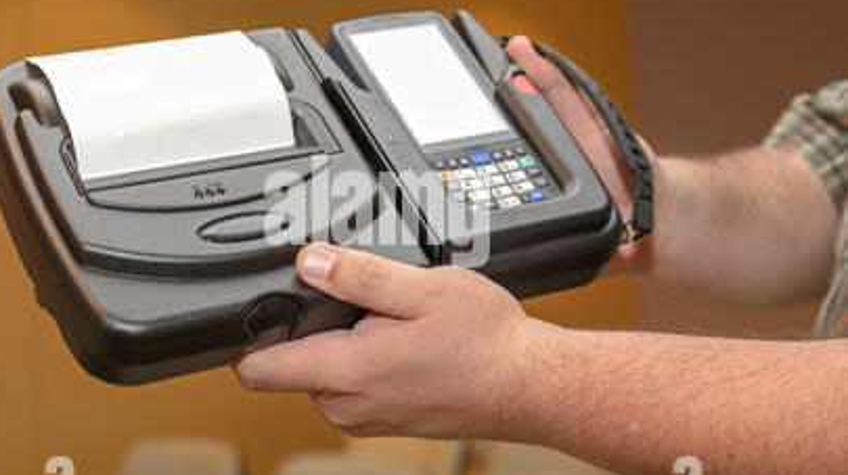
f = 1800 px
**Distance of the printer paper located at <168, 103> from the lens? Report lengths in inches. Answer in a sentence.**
I'd estimate 36.5 inches.

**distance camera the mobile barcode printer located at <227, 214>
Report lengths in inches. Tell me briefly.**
Somewhere near 36.3 inches.

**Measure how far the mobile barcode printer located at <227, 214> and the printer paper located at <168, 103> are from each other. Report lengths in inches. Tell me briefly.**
approx 2.6 inches

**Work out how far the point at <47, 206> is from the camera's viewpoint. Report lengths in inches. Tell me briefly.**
Estimated at 35.9 inches.

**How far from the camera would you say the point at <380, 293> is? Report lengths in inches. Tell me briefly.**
Depth: 36.1 inches.

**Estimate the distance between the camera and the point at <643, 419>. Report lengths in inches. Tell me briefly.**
Approximately 37.7 inches.

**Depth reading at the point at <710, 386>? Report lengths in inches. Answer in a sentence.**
It's roughly 37.5 inches from the lens.

